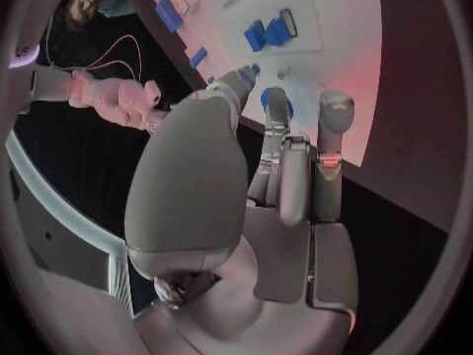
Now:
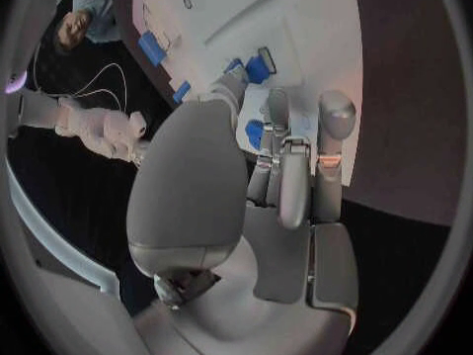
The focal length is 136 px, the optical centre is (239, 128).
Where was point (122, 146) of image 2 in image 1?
[137, 115]
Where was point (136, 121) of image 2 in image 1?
[151, 90]
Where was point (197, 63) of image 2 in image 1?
[216, 28]
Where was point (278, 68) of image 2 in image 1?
[300, 31]
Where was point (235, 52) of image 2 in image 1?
[256, 14]
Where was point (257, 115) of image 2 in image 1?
[274, 80]
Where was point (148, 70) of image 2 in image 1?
[163, 40]
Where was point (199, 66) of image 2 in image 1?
[218, 31]
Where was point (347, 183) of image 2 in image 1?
[358, 163]
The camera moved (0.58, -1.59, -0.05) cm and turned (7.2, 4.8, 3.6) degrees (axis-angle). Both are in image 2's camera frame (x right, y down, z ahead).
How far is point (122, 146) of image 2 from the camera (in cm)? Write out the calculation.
Match in image 1: (137, 115)
Lens distortion: too large to triangulate
Depth by eye ≈ 28.6 cm
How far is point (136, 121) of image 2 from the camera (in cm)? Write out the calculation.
Match in image 1: (151, 90)
Lens distortion: too large to triangulate
Depth by eye ≈ 29.9 cm
